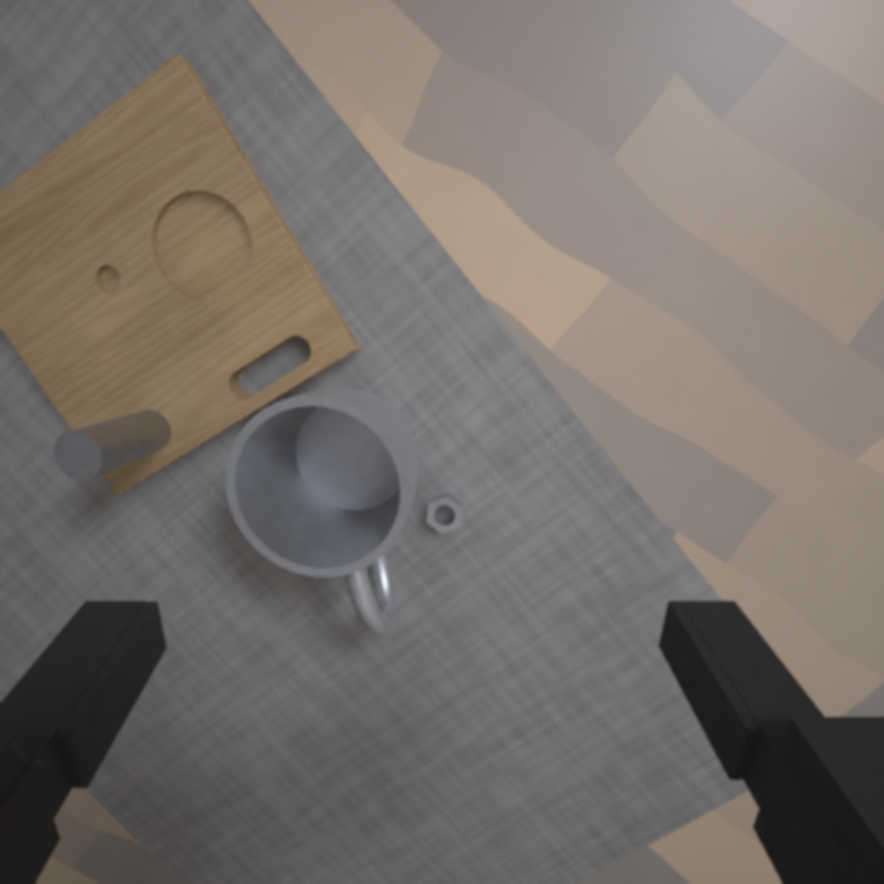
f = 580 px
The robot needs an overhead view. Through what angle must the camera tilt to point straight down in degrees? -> Approximately 13 degrees.
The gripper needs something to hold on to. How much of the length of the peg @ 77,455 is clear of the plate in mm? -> Approximately 50 millimetres.
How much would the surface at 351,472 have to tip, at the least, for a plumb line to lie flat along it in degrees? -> Approximately 90 degrees.
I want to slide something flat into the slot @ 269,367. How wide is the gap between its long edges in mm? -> Approximately 13 millimetres.
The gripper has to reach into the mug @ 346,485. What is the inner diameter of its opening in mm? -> Approximately 64 millimetres.
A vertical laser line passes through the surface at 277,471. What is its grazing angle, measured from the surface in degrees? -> Approximately 7 degrees.
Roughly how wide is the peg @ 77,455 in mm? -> Approximately 20 millimetres.
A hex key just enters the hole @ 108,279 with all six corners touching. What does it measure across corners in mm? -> Approximately 12 millimetres.
